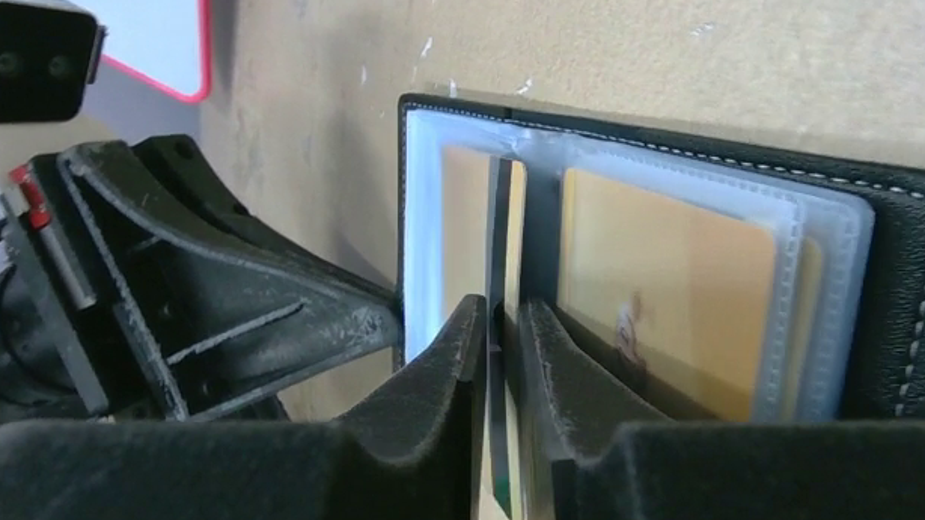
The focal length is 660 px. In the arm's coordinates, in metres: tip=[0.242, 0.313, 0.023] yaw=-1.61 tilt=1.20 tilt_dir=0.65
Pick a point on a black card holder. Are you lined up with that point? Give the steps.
Black card holder: at (924, 199)
Where the gripper would land if lowered vertically: (515, 305)
Error right in the image: about 0.084 m
Error up in the image: about 0.026 m
Image right, in the arm's axes = (cos(yaw), sin(yaw)) = (cos(-1.61), sin(-1.61)) = (-0.039, -0.999)
Image up, in the arm's axes = (-sin(yaw), cos(yaw)) = (0.999, -0.039)
Move = error right * image right + error up * image up = 0.084 * (-0.039, -0.999) + 0.026 * (0.999, -0.039) = (0.023, -0.085) m
Target = tip + move = (0.242, 0.313) + (0.023, -0.085) = (0.265, 0.228) m
Length of the move = sqrt(0.023^2 + (-0.085)^2) = 0.088 m
Lined up (within 0.02 m)? 0.088 >= 0.02, so no
